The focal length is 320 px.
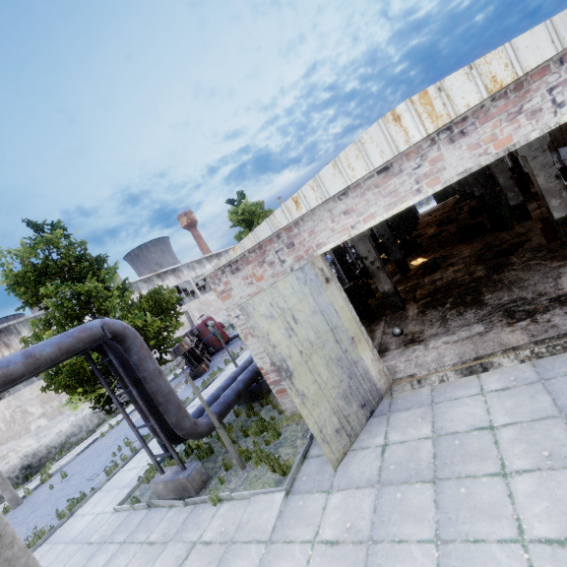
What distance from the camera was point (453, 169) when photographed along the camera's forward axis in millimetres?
6289

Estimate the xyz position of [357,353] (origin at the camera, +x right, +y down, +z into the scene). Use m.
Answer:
(1.80, 1.71, 7.60)

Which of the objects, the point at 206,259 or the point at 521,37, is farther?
the point at 206,259

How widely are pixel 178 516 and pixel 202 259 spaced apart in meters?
36.9

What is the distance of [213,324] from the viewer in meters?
15.1

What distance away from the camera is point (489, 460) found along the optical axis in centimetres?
485

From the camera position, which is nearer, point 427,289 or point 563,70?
point 563,70

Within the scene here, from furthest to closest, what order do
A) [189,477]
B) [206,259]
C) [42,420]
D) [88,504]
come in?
[206,259] > [42,420] > [88,504] > [189,477]

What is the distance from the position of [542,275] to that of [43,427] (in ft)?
96.0

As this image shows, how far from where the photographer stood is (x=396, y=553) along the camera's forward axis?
425cm

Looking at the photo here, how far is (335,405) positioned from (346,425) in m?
0.54

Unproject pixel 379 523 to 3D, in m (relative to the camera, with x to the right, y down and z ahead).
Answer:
(1.50, 3.74, 4.81)

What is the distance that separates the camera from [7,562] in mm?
3116

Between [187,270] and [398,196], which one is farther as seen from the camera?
[187,270]

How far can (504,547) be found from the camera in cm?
369

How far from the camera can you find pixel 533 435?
487 cm

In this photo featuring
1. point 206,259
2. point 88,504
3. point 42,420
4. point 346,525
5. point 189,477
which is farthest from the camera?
point 206,259

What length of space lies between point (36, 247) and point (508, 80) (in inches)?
479

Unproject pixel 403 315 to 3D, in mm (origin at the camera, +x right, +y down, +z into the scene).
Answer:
(4705, 1268, 12380)

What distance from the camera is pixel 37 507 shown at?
46.2 ft

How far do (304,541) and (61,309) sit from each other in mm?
9034

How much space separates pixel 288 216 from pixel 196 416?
7.40m

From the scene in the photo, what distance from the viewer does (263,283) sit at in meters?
8.74
